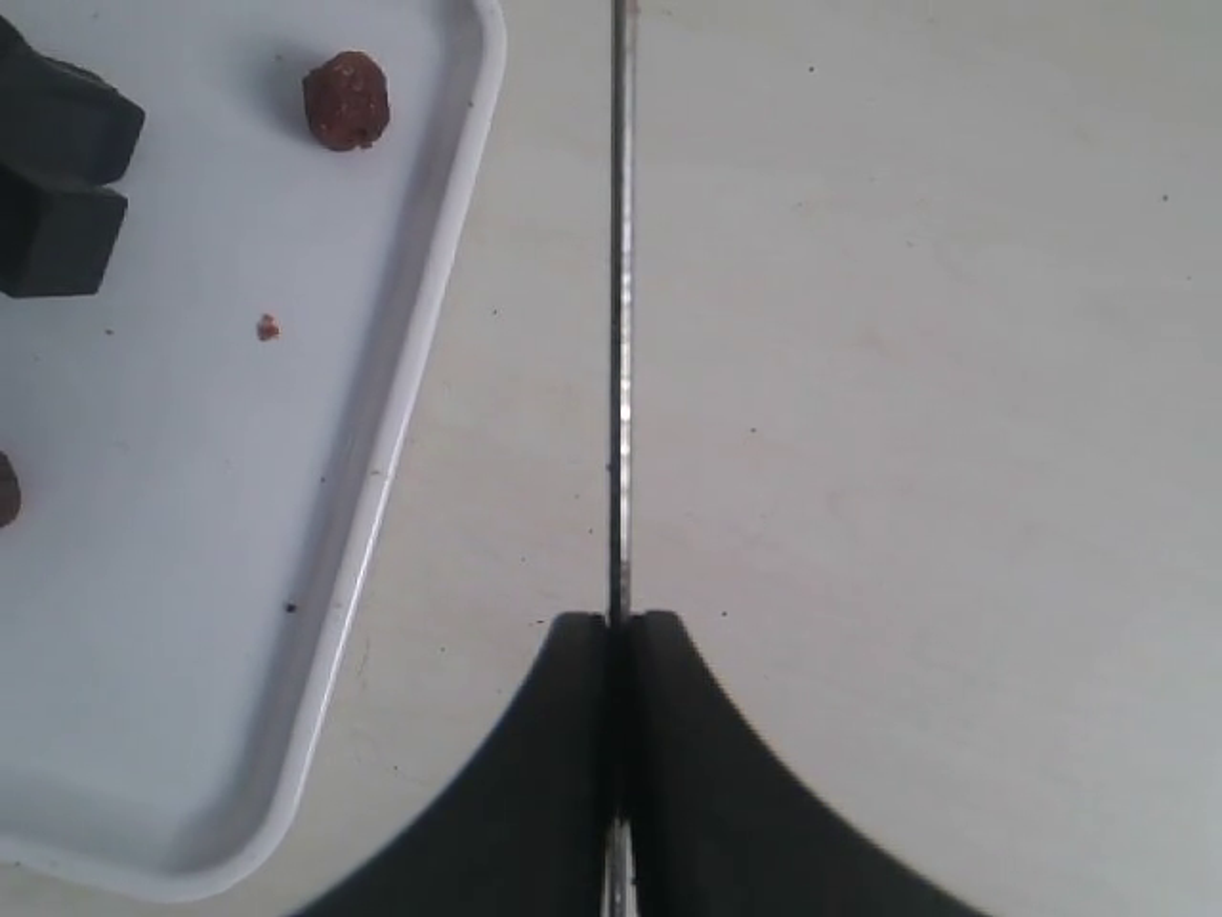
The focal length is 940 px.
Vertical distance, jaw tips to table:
13 centimetres
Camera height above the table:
25 centimetres
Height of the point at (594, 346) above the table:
0 centimetres
